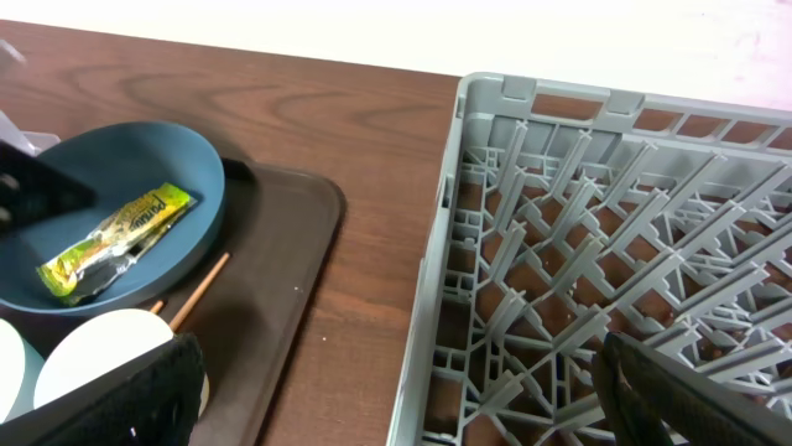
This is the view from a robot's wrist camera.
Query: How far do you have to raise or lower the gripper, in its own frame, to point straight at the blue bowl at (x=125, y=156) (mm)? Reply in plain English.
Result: For the arm to point straight at the blue bowl at (x=125, y=156), its up/down shift in the gripper's frame is 38 millimetres down.
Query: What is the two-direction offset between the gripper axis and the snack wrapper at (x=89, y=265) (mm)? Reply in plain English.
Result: The sideways and vertical offset from the gripper's axis to the snack wrapper at (x=89, y=265) is 261 millimetres to the left and 105 millimetres down.
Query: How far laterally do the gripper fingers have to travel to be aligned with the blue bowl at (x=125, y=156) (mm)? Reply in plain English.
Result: 274 millimetres to the left to line up with the blue bowl.
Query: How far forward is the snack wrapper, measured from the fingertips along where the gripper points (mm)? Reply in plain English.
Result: I'd say 221 millimetres.
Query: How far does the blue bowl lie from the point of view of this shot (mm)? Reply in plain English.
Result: I'd estimate 406 millimetres.
